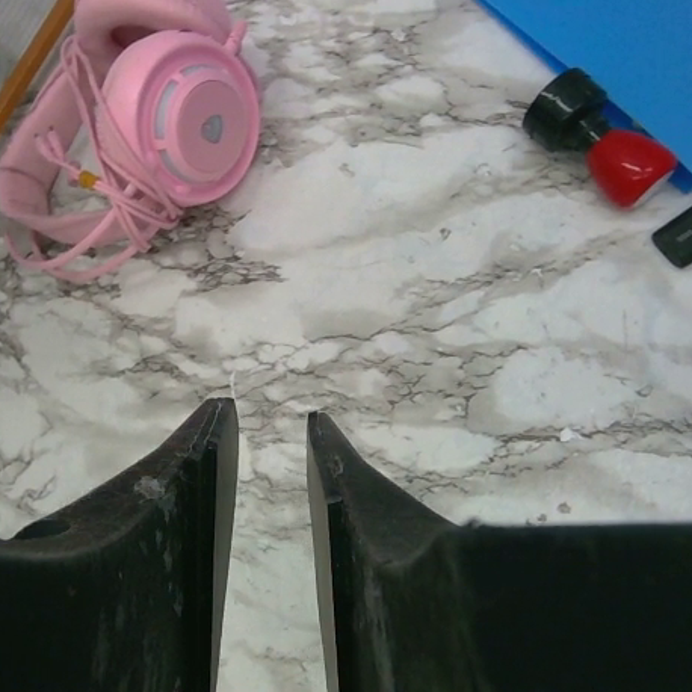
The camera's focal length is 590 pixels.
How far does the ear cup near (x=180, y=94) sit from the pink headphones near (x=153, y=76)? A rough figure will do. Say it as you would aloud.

Two centimetres.

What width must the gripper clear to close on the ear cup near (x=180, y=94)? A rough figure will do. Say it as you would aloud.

Ten centimetres.

